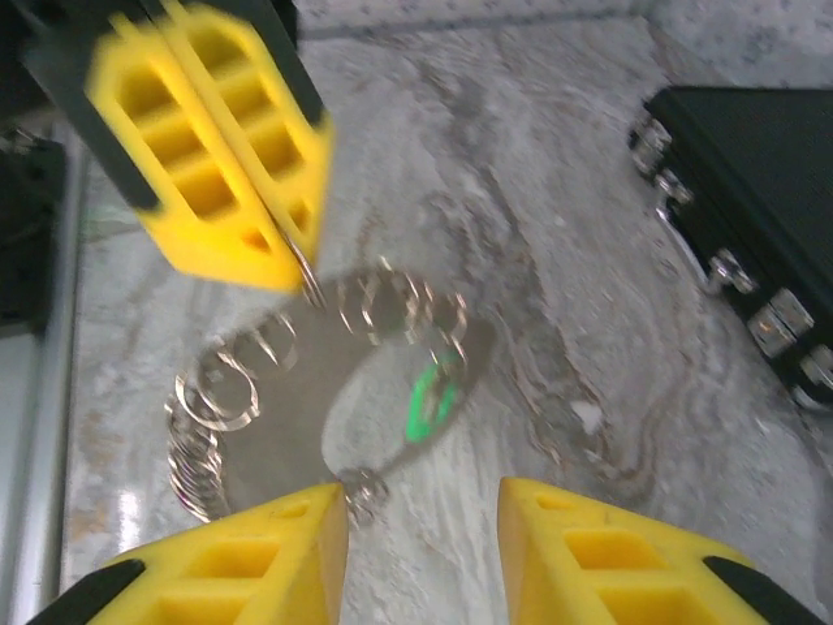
| distance, fingertips to the green key tag | 210 mm. |
